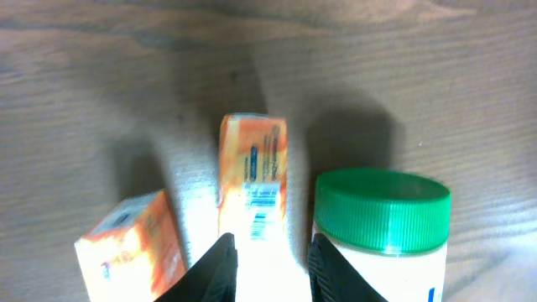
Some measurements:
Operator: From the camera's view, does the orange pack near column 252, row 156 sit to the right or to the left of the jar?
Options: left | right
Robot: left
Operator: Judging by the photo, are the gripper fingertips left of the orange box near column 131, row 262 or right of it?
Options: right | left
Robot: right
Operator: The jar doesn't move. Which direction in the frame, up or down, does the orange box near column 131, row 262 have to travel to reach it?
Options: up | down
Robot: up
